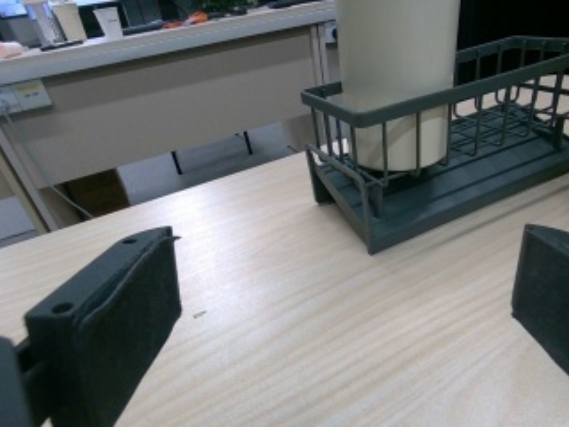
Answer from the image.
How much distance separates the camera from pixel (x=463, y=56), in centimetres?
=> The camera is 34.0 cm from pixel (x=463, y=56).
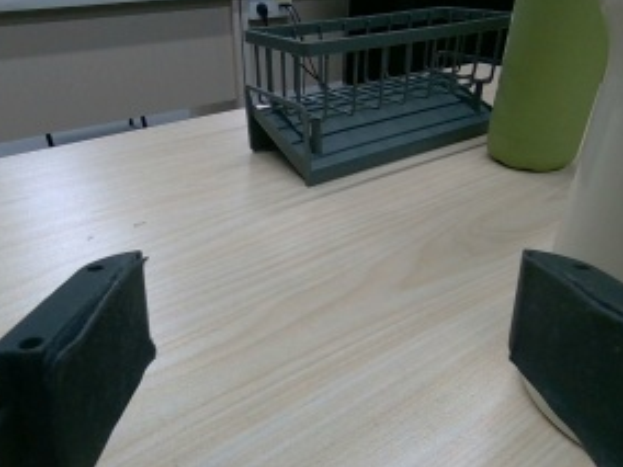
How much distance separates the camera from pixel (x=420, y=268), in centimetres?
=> The camera is 27.6 cm from pixel (x=420, y=268).
